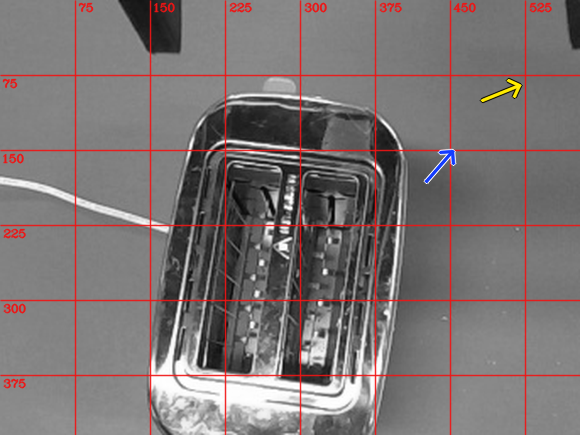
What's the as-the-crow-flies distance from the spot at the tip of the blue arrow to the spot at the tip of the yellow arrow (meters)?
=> ~0.097 m
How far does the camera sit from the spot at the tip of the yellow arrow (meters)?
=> It's 0.642 m away.
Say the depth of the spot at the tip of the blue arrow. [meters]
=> It's 0.630 m away.
